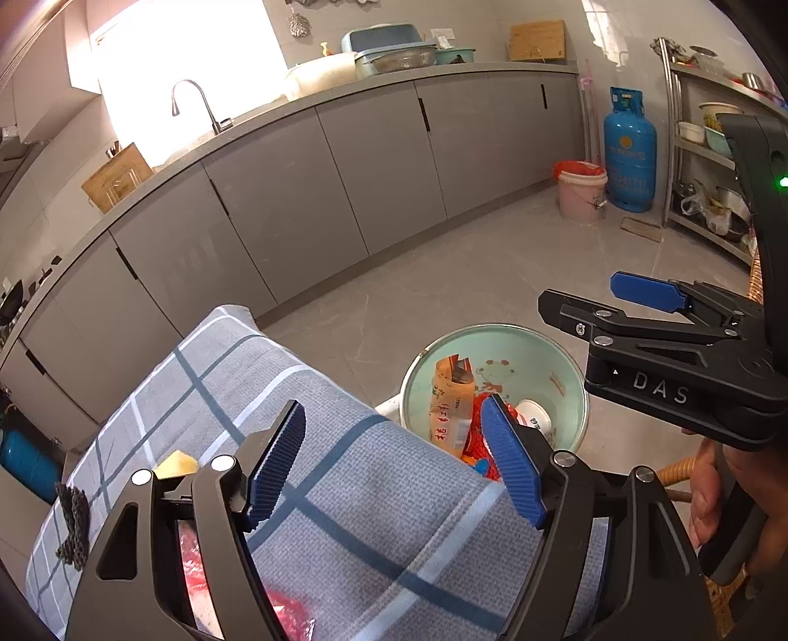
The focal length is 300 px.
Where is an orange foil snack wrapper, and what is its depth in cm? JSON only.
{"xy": [452, 386], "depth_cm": 36.5}
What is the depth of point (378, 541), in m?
0.148
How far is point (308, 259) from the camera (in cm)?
112.5
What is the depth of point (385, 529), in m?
0.153
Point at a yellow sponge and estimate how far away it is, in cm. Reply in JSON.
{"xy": [179, 464], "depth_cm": 18.9}
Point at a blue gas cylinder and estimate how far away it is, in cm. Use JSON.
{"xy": [625, 185], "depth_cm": 106.5}
